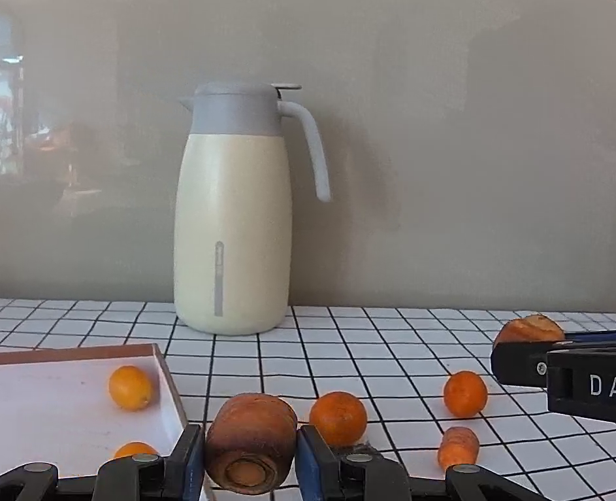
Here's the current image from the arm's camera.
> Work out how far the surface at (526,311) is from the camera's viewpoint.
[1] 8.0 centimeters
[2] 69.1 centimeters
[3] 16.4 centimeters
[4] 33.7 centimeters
[2] 69.1 centimeters
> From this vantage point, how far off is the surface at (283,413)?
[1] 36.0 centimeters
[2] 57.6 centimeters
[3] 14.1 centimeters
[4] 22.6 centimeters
[3] 14.1 centimeters
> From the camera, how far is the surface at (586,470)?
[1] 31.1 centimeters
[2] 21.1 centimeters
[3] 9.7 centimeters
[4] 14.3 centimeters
[1] 31.1 centimeters
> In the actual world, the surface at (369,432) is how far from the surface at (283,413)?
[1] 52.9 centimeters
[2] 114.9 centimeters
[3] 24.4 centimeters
[3] 24.4 centimeters
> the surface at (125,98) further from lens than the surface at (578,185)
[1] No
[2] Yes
[1] No
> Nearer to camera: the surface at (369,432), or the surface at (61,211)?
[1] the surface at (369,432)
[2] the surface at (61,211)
[1] the surface at (369,432)
